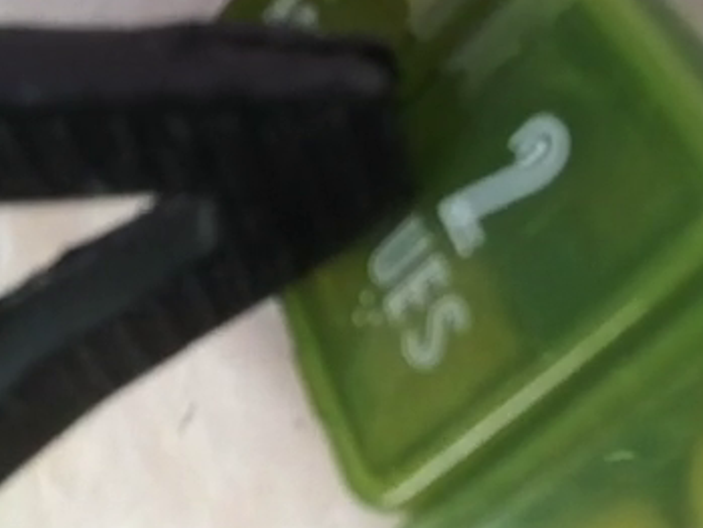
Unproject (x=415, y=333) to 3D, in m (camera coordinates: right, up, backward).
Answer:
(0.005, -0.005, -0.078)

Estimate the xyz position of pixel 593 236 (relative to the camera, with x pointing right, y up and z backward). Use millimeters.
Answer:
(16, 2, -68)

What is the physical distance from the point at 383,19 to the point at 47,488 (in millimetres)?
109

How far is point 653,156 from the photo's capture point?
66 millimetres

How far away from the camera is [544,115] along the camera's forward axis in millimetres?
73

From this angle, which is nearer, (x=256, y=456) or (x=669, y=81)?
(x=669, y=81)

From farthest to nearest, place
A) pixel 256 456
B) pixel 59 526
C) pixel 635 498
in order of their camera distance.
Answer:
pixel 59 526, pixel 256 456, pixel 635 498

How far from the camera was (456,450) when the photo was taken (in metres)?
0.07

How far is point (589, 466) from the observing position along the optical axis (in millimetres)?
66

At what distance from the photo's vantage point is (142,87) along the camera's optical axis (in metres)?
0.07

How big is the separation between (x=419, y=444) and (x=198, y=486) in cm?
6.5

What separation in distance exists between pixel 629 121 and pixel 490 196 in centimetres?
1.2

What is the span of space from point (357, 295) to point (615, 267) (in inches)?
0.94

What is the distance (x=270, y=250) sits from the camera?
0.08 metres

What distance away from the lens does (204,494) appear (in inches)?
5.19

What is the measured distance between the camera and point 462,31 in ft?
0.26

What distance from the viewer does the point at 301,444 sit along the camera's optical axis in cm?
12.0

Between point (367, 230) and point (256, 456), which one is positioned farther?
point (256, 456)

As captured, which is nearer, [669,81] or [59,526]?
[669,81]

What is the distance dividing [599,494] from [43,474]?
0.12 meters

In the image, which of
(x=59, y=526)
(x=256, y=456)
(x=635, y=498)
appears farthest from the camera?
(x=59, y=526)

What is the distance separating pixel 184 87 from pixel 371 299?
0.081 ft

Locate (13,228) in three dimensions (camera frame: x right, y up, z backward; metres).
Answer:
(-0.065, 0.006, -0.191)
